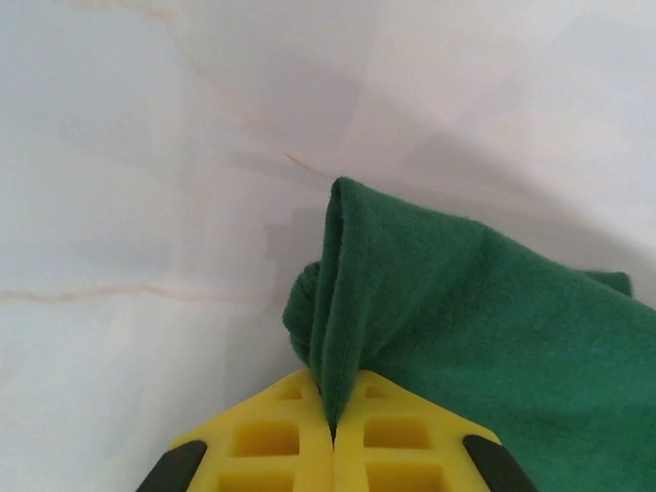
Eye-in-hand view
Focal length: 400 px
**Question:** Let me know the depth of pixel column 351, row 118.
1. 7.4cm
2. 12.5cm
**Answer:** 2

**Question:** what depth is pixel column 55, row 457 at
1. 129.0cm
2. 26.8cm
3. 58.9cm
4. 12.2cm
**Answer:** 4

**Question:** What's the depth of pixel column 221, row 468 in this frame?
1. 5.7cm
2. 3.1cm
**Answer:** 1

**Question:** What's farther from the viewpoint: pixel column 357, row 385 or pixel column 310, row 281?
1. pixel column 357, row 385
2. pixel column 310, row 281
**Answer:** 2

